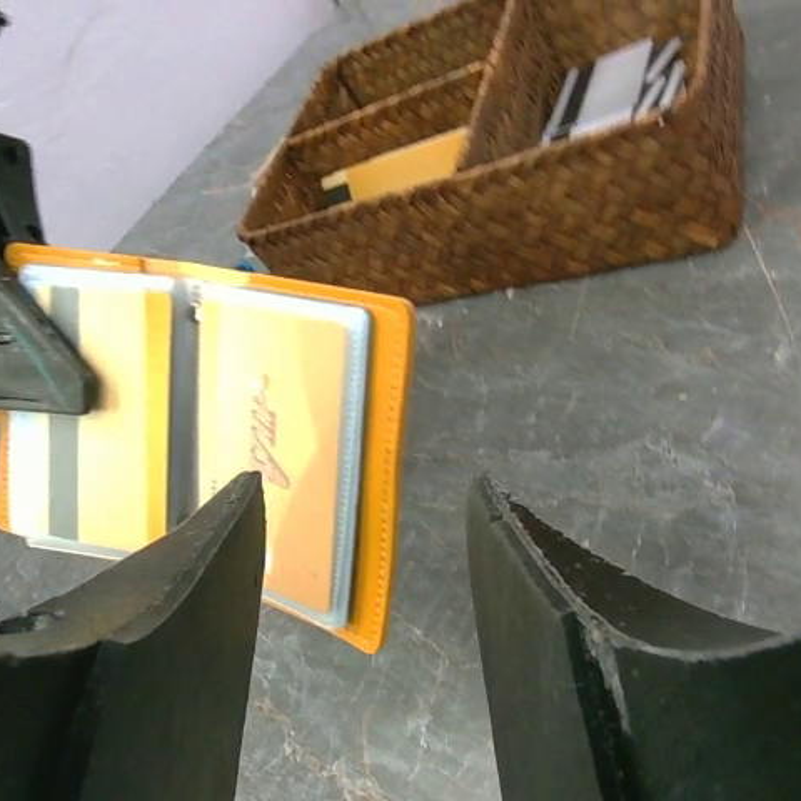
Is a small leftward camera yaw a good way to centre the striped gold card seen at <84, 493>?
Yes
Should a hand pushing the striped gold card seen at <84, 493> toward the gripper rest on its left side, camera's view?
Yes
